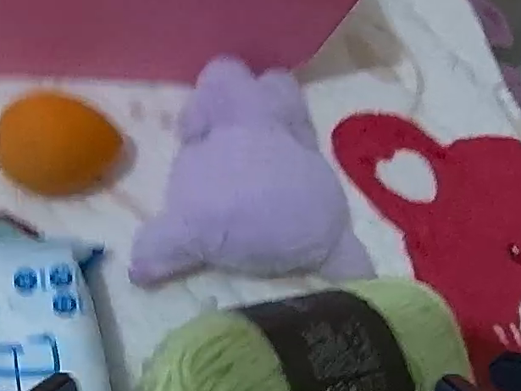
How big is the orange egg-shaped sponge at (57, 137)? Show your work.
Physical size ≈ 3.9 cm
Opposite edges: (32, 190), (77, 99)
Apparent size = √((77 - 32)² + (190 - 99)²) = 102 px
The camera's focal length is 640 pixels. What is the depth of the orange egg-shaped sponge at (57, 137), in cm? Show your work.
Depth = focal length · physical size / apparent size = 640 · 3.9 / 102 = 24.5 cm
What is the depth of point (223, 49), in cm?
29.6
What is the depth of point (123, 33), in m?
0.264
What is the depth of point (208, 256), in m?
0.246
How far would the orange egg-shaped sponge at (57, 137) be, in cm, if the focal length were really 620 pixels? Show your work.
Depth = focal length · physical size / apparent size = 620 · 3.9 / 102 = 23.7 cm
